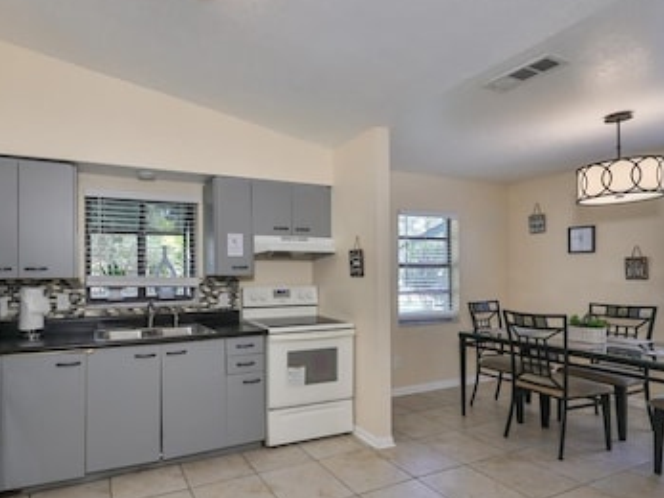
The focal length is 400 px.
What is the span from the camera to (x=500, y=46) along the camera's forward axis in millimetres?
2373

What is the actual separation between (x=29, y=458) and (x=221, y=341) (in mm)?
1342

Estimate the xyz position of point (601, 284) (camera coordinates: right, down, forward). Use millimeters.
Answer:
(2625, 405, 4900)

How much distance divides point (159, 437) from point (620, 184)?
357cm

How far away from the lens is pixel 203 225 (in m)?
3.25

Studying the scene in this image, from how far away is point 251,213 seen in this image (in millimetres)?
3197

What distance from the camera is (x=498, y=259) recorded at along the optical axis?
558 cm

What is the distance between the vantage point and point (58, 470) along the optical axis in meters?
2.03

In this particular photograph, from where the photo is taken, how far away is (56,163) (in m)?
2.39

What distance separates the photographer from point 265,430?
287 cm

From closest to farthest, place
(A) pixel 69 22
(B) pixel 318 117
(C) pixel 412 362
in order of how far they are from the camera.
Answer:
(A) pixel 69 22, (B) pixel 318 117, (C) pixel 412 362

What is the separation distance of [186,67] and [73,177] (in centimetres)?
106

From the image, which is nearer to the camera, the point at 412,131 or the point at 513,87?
the point at 513,87

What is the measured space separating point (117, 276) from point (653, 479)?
3.83 metres

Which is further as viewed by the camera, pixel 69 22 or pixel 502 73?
pixel 502 73

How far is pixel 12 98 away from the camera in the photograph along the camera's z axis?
2.29m

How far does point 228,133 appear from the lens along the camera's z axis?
3.17 meters

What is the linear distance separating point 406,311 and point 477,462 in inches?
77.7

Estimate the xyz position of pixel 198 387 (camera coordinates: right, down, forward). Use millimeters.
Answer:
(-948, 959, 2561)

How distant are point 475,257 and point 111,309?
4196mm

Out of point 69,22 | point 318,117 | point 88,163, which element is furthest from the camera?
point 318,117

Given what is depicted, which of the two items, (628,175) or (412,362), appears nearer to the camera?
(628,175)

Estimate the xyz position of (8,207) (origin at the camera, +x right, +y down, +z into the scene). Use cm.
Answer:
(-211, -27, 220)
